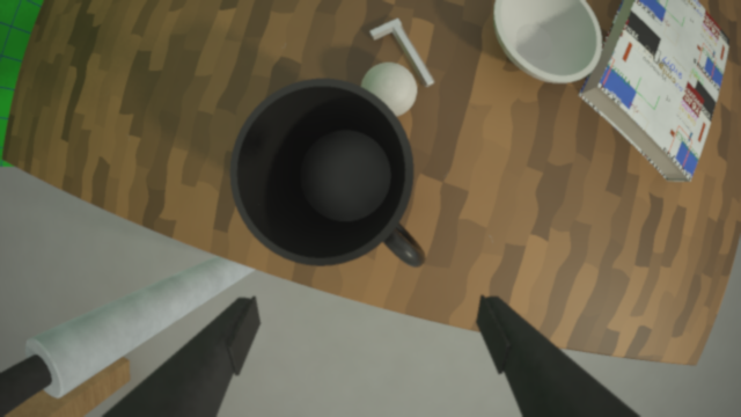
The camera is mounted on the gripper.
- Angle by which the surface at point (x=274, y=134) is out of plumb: 2°
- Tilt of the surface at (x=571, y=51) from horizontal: 48°
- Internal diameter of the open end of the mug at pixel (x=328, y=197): 0.083 m
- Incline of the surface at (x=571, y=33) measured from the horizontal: 50°
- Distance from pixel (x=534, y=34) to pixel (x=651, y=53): 0.109 m
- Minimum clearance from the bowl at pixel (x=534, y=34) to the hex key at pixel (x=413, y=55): 0.058 m
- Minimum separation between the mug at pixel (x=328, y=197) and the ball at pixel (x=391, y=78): 0.009 m
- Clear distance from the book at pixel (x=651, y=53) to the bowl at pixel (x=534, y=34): 0.011 m
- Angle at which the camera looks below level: 85°
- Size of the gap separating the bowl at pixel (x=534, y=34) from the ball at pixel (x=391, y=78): 0.070 m
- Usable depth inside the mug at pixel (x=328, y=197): 0.100 m
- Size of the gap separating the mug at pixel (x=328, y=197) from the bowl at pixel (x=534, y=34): 0.104 m
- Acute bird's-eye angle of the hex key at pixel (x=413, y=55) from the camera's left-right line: 62°
